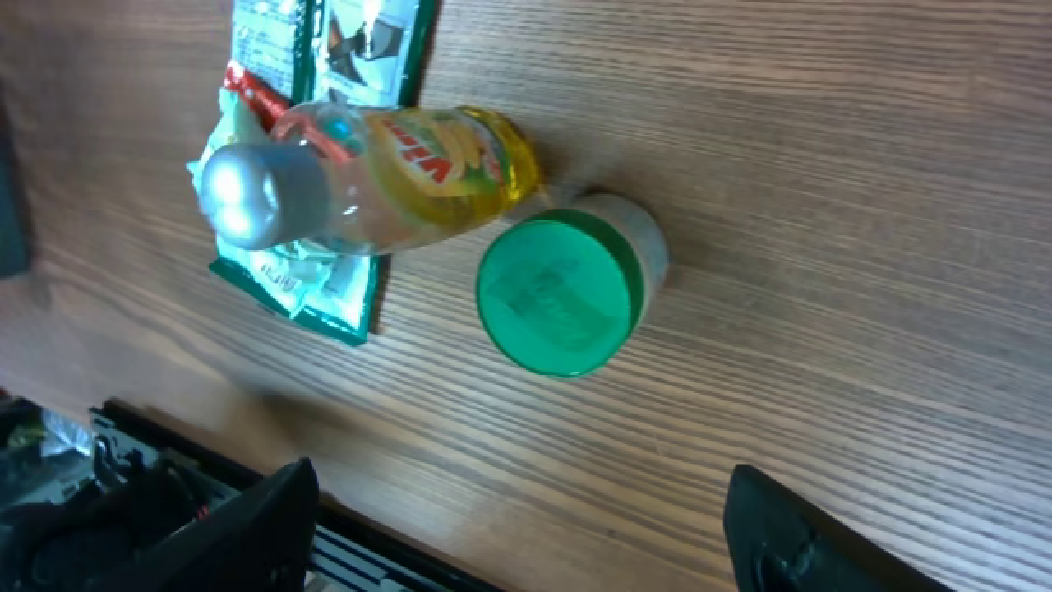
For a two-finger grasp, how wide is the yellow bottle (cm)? 5.2 cm.
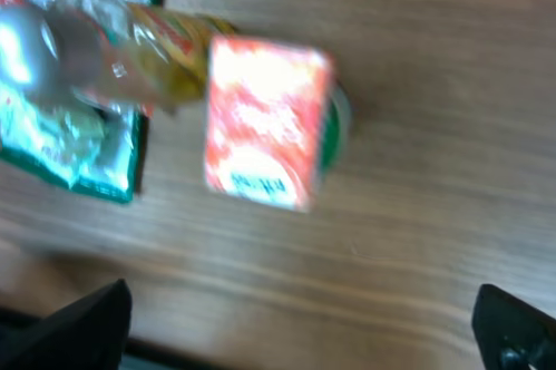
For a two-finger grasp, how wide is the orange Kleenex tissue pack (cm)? 5.5 cm.
